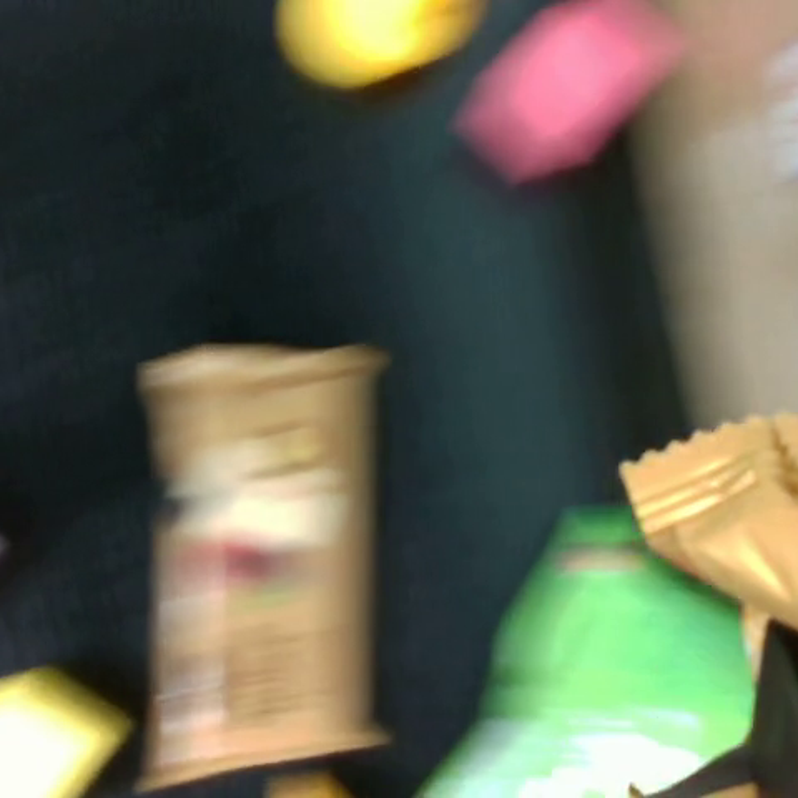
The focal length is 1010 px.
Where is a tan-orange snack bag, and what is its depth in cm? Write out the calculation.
Location: (260, 428)
Edges: (262, 348), (264, 763)
Size in pixels = √((264 − 262)² + (763 − 348)²) = 415 px
Actual size ≈ 14.9 cm
Distance from the camera = focal length × actual size / size in pixels = 1010 × 14.9 / 415 = 36.3 cm
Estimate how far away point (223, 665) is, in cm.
35.5
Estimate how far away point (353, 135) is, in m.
0.399
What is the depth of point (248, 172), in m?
0.389
